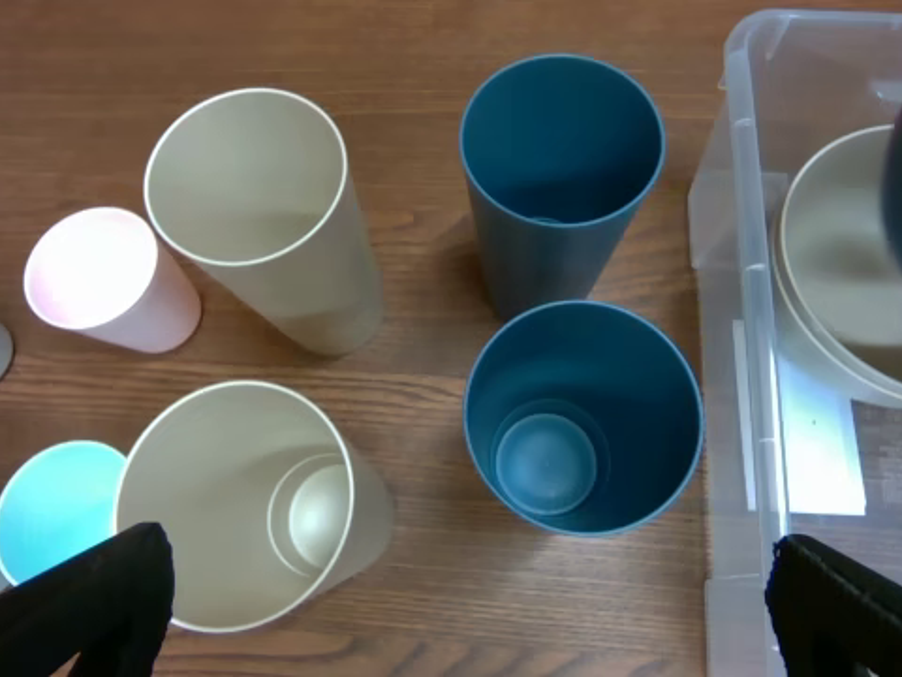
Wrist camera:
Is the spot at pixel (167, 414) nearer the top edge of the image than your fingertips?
Yes.
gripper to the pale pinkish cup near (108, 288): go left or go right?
Left.
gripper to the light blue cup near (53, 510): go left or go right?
Left.
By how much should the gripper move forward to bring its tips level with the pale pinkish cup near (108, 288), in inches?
About 10.7 inches.
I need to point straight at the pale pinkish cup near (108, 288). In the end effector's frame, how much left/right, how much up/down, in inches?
Left 8.8 inches and down 2.4 inches.
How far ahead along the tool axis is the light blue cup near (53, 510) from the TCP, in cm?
About 18.8 centimetres.
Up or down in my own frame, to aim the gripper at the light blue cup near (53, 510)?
Down.
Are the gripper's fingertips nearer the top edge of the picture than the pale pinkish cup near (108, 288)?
No.
